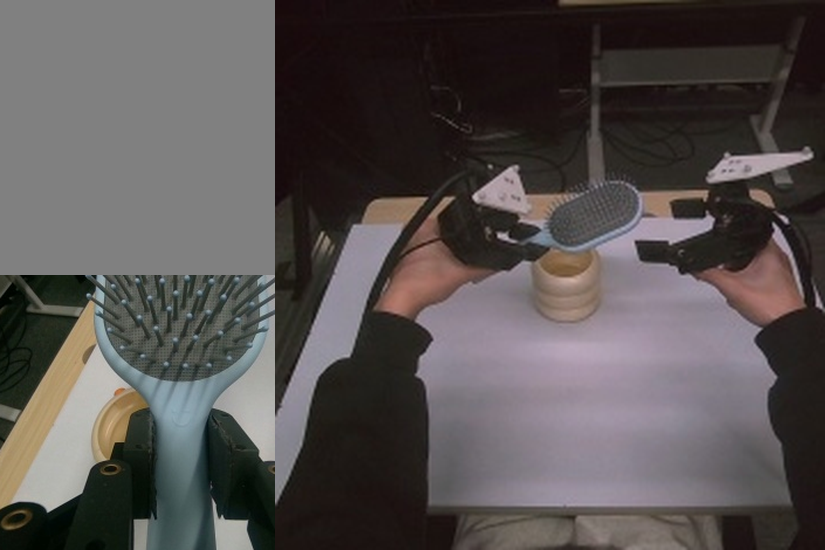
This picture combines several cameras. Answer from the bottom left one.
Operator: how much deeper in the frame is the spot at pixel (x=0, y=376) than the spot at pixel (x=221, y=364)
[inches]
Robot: The spot at pixel (x=0, y=376) sits 60.9 in further back.
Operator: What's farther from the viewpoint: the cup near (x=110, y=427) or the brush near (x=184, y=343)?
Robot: The cup is the more distant one.
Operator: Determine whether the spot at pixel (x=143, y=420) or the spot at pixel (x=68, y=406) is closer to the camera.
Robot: The closer one is the spot at pixel (x=143, y=420).
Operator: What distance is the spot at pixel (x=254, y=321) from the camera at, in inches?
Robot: Estimated at 3.2 in.
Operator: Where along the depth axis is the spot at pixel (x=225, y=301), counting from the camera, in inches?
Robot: 3.3 in, roughly.
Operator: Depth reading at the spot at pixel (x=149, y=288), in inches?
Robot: It's about 3.6 in away.
